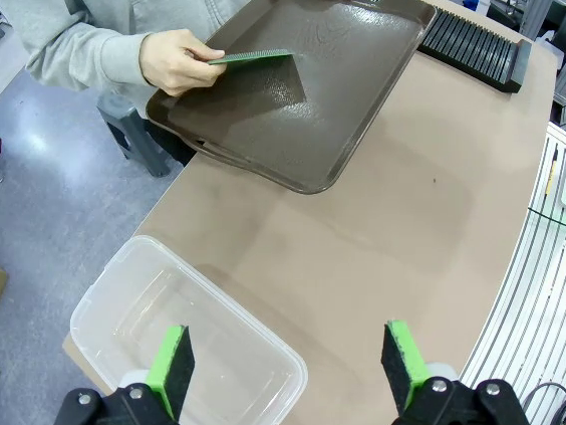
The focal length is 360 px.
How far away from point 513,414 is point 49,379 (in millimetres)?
1858

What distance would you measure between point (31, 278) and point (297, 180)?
1.76 meters

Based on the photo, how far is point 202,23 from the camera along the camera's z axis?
59.2 cm

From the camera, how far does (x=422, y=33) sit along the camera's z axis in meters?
0.48

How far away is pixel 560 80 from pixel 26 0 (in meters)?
2.14

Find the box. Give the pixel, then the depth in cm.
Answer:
(136, 316), 55.9 cm

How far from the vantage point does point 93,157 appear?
177.8cm

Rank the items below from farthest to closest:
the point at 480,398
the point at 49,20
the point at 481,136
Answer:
1. the point at 481,136
2. the point at 49,20
3. the point at 480,398

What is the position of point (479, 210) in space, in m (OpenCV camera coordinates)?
(0.343, -0.005, 0.572)

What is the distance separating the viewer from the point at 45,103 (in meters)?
2.02

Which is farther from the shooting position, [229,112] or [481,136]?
[481,136]

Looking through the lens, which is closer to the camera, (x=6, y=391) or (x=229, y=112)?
(x=229, y=112)

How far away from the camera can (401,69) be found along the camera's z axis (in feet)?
1.50

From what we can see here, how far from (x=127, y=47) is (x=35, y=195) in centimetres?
178.0

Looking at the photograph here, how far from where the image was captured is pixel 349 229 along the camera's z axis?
1.914 ft

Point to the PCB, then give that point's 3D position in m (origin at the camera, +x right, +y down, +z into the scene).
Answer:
(253, 57), at (-0.041, -0.214, 0.472)

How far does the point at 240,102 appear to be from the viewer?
49.1 centimetres

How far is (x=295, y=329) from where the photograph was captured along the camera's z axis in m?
0.53

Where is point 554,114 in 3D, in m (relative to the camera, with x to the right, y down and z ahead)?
(1.523, -0.563, 1.579)
